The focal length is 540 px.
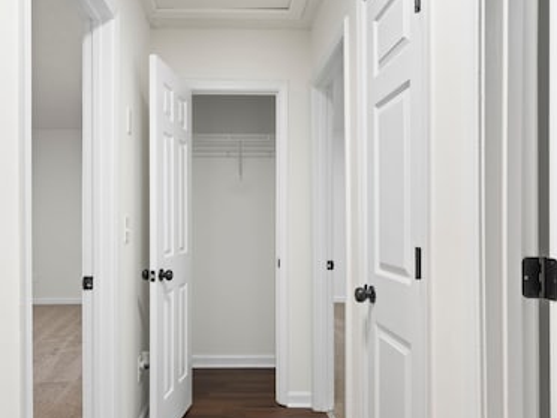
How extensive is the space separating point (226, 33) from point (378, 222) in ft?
7.21

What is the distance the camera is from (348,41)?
2602mm

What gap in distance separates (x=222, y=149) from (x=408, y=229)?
11.0 ft

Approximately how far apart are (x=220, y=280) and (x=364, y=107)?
9.54ft

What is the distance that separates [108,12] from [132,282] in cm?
137

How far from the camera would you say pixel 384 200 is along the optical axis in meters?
2.05

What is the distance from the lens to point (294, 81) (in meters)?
3.81

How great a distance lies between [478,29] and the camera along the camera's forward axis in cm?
131

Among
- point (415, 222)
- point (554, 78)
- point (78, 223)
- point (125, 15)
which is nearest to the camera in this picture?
point (554, 78)

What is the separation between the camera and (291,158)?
3.77 metres

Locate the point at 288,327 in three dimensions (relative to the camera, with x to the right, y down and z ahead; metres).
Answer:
(0.06, 0.82, 3.68)

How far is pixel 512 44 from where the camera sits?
1.25m

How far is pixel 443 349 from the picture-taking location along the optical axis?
1.50 metres

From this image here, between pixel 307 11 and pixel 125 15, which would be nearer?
pixel 125 15

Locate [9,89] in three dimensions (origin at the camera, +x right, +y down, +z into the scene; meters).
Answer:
(-0.69, -0.31, 1.35)

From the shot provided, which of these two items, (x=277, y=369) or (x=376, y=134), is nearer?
(x=376, y=134)

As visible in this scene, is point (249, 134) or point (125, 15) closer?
point (125, 15)

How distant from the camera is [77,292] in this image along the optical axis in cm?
791

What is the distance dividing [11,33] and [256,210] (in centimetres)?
363

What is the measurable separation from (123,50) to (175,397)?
2.01 meters

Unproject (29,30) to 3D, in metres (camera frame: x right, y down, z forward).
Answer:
(-0.69, -0.49, 1.47)

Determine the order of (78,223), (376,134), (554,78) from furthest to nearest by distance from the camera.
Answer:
(78,223) > (376,134) > (554,78)

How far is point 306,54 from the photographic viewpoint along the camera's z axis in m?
3.82
